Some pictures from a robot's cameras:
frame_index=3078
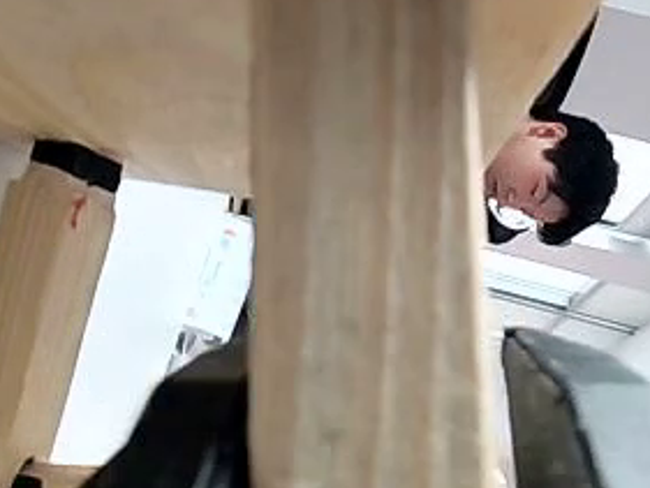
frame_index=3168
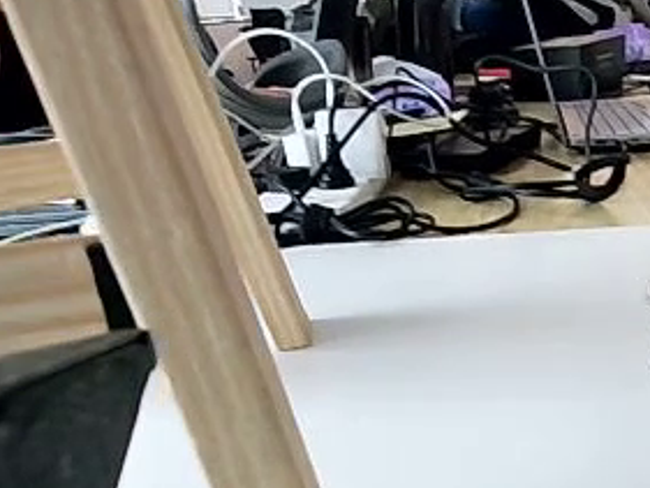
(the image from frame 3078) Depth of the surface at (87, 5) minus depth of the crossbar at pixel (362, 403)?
Around 40 mm, I think.
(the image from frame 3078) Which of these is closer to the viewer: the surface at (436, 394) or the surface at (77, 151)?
The surface at (436, 394), by the look of it.
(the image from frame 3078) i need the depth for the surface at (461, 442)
63 mm, roughly.
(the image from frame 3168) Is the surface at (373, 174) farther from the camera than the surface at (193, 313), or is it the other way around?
The surface at (373, 174) is further away.
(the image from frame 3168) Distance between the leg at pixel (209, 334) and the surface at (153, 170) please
Somewhere around 32 mm.
